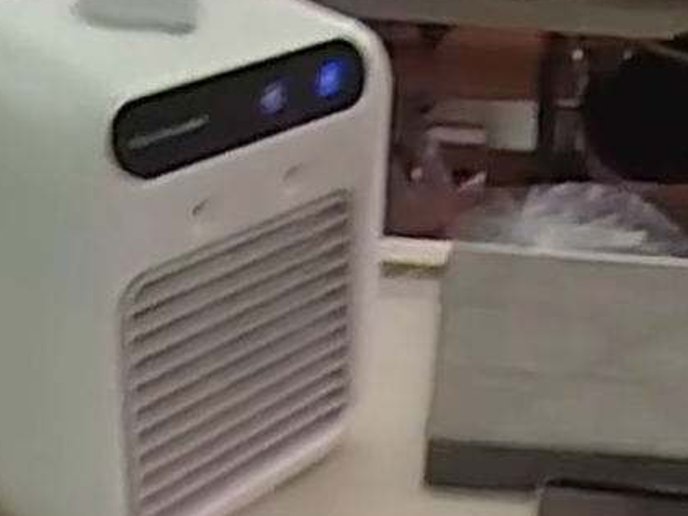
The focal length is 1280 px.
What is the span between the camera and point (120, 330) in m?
0.47

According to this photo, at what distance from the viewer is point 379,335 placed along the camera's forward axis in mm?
677

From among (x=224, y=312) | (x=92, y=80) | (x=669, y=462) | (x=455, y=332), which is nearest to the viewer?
(x=92, y=80)

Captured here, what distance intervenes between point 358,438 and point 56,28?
231 mm

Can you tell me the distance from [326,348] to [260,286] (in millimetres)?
56

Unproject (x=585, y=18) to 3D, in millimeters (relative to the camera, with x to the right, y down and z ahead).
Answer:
(248, -247, 1290)

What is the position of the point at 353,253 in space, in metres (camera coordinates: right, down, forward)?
(0.004, -0.002, 0.545)

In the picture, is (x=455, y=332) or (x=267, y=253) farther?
(x=455, y=332)

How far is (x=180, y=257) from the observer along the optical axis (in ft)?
1.53

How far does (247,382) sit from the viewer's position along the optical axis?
518 mm

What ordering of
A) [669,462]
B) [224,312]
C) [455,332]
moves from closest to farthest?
1. [224,312]
2. [669,462]
3. [455,332]

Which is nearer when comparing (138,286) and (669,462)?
(138,286)

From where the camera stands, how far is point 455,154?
2.31 metres

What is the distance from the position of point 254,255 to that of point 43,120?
93 mm

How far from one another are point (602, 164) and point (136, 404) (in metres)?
1.61

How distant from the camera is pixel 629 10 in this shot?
128.2 cm

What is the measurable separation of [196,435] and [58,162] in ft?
0.41

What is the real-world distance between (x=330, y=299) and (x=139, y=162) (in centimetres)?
13.5

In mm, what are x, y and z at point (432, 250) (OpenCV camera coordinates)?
(51, -4, 736)

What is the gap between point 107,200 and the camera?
44.4cm

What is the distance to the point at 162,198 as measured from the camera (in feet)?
1.46

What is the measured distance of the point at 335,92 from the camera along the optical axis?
490 millimetres

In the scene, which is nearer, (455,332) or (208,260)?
(208,260)
